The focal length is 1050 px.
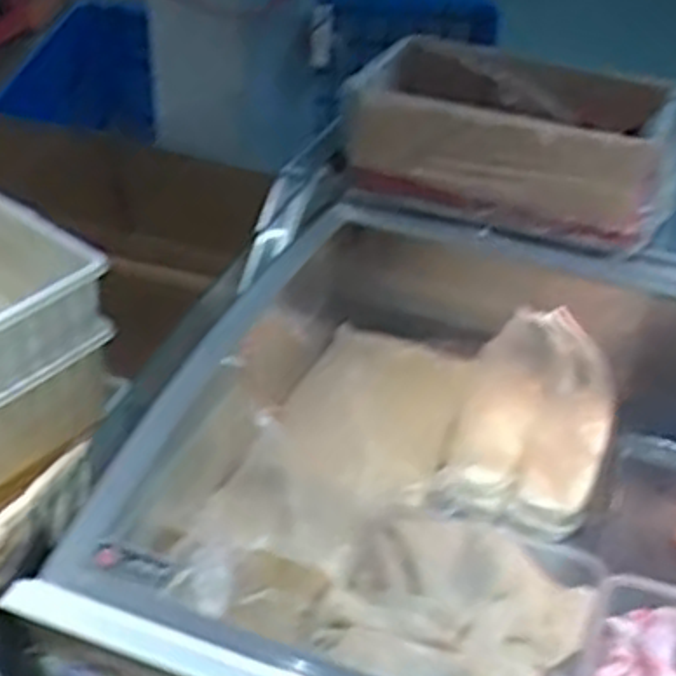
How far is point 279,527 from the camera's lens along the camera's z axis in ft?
4.00

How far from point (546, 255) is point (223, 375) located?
0.41 meters

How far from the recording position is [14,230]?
1524mm

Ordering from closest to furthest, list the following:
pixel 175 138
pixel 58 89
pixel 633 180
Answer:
pixel 633 180 < pixel 175 138 < pixel 58 89

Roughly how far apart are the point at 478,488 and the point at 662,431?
331 millimetres

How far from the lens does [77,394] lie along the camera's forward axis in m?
1.49

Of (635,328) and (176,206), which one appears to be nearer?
(635,328)

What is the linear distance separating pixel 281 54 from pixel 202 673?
3.615 ft

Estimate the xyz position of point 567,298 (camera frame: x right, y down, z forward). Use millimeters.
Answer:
(280, -47, 1298)

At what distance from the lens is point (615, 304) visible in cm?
126.7

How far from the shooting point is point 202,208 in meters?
1.75

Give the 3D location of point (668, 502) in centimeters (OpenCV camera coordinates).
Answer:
(42.6, 21.3, 135.3)

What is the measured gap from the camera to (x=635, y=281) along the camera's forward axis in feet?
4.02

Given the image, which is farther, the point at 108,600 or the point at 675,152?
the point at 675,152

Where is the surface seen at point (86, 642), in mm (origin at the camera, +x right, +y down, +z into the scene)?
(-212, 256, 870)

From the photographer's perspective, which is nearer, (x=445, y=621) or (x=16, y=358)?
(x=445, y=621)

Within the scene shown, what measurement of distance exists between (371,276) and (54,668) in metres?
0.74

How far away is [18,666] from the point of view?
93.3 centimetres

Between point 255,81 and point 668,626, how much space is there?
1004 mm

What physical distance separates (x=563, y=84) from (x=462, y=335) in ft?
1.18

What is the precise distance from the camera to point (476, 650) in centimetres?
105.4

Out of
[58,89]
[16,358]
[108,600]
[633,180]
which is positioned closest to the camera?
[108,600]

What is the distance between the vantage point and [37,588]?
906 millimetres
